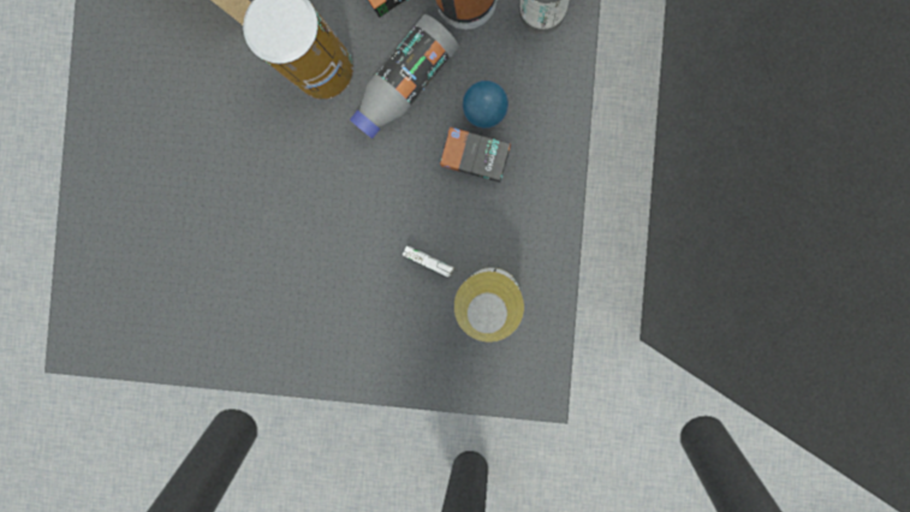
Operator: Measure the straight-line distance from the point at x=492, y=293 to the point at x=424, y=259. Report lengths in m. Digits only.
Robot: 0.15
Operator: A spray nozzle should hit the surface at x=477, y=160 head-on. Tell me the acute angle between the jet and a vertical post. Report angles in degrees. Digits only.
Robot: 0
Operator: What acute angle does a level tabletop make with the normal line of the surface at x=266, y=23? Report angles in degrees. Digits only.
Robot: 90
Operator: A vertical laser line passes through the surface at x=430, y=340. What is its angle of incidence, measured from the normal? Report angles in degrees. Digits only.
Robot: 0
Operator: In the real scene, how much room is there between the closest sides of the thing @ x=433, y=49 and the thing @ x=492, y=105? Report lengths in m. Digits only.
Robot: 0.04
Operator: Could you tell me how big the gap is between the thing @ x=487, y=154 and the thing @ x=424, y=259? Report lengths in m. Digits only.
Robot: 0.09
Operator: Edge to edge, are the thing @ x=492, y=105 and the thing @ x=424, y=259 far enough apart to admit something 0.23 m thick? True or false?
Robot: False.
